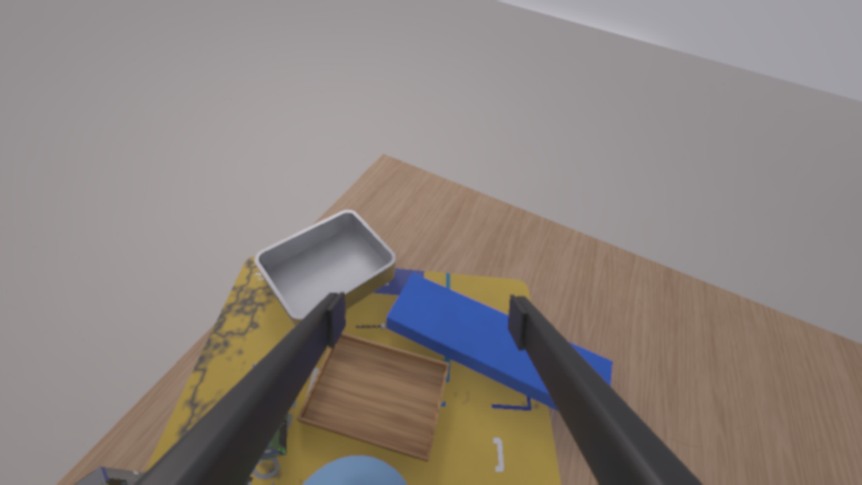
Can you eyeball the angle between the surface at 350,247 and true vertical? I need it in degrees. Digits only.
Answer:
90
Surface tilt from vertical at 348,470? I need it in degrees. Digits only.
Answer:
25
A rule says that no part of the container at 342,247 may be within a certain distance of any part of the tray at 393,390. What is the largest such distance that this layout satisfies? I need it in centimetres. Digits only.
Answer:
1.9
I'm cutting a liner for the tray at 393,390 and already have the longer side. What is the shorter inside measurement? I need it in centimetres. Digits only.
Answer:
7.2
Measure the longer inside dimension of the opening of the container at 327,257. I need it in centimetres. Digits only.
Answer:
10.8
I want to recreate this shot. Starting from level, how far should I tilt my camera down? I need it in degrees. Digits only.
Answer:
51
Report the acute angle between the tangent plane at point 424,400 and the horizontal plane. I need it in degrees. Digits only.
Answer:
0
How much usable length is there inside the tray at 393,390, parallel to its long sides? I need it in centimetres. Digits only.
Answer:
10.3
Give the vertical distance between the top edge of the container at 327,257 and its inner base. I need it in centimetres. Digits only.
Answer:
2.7
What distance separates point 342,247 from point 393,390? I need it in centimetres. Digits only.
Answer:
16.6
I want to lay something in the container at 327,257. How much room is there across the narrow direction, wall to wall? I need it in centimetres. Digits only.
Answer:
8.6
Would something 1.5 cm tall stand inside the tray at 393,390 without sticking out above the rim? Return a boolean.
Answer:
false
